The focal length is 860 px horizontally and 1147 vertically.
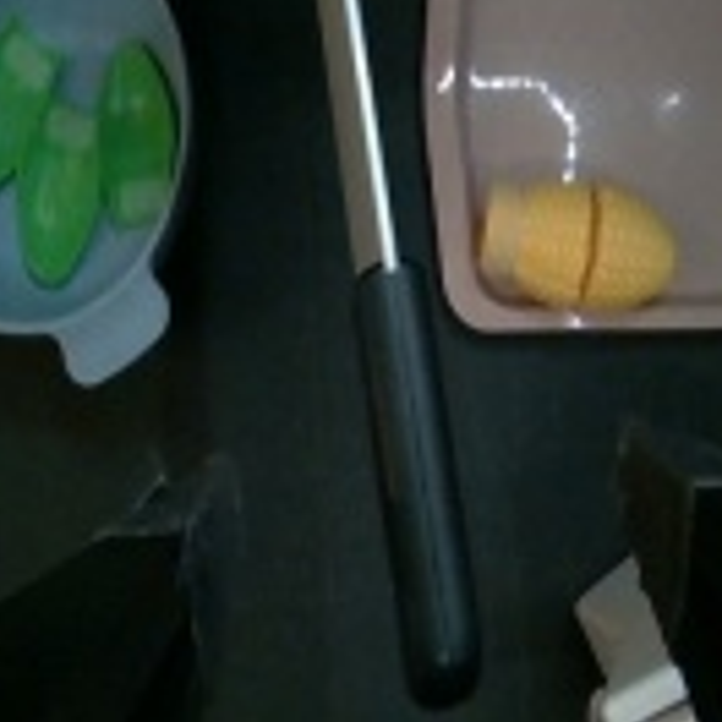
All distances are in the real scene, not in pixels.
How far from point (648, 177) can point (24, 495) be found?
28.2 cm

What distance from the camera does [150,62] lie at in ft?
1.13

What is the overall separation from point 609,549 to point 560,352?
0.07m

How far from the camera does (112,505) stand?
35.9 centimetres

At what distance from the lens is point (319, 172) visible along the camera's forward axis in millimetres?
373

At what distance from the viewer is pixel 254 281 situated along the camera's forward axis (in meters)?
0.37

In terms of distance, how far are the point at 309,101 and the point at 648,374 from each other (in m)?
0.17

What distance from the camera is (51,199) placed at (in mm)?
345

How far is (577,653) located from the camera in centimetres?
35.1

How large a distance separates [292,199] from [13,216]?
11.4 cm

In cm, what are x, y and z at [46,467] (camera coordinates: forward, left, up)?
(36.1, 13.0, -3.3)

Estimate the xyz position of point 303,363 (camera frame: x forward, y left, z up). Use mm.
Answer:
(365, 24, -1)

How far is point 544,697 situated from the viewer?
0.35 metres

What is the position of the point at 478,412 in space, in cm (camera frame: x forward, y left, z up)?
(36.1, -5.0, -1.6)

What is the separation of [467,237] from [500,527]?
92mm

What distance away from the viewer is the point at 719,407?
362 millimetres

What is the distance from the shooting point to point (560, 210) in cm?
33.7

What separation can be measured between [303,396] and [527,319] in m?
0.10
